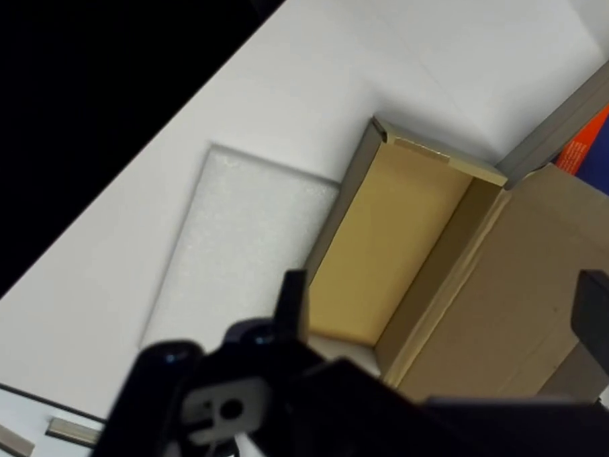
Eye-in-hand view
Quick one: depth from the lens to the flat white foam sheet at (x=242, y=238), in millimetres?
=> 455 mm
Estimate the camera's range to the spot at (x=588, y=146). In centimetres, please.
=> 40.8 cm
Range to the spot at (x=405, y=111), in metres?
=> 0.421 m
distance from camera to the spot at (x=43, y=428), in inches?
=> 20.8 in
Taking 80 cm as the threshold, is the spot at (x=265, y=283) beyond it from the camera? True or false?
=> false
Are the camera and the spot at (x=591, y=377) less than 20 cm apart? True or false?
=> false
